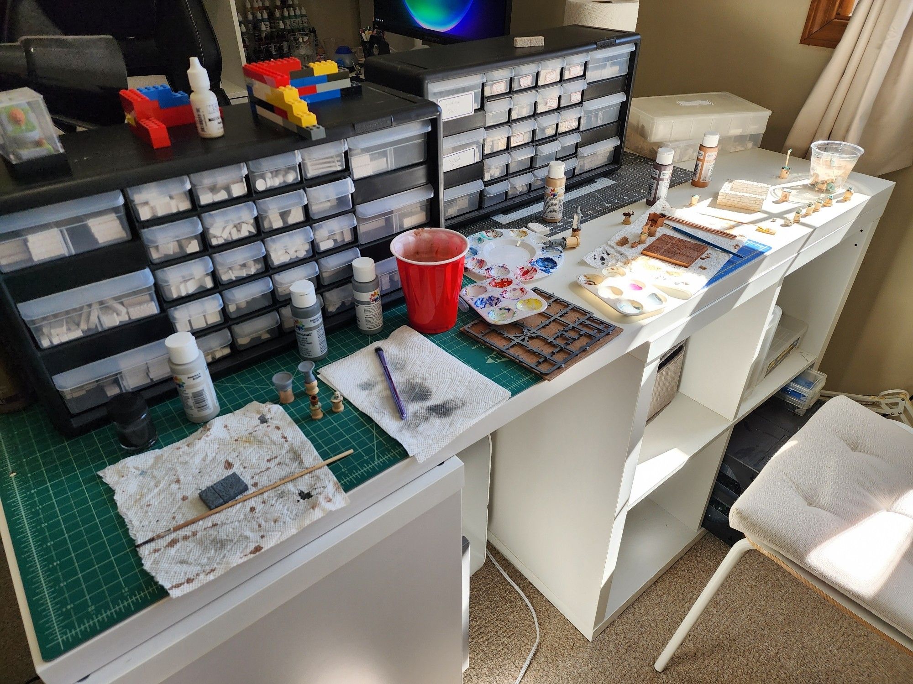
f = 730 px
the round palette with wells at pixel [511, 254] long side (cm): 15
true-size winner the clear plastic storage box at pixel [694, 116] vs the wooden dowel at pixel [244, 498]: clear plastic storage box
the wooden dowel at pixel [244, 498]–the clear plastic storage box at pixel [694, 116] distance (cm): 115
